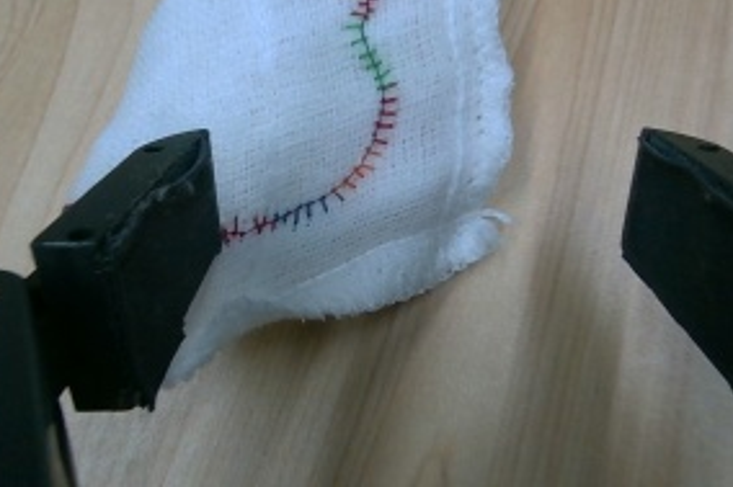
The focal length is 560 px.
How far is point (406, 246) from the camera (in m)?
0.115
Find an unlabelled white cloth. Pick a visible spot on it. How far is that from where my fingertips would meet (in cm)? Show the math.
Where the fingertips would meet: pixel (435, 210), depth ≈ 11.2 cm
Unlabelled white cloth: pixel (354, 101), depth ≈ 10.9 cm
Forward = object depth - fingertip depth = 10.9 - 11.2 = -0.3 cm
Right of the fingertips ≈ -1.6 cm
Down from the fingertips ≈ -2.1 cm
Total distance = √(forward² + right² + down²) = √((-0.3)² + (-1.6)² + (-2.1)²) = 2.7 cm
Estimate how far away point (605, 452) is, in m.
0.104
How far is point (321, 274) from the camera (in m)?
0.112
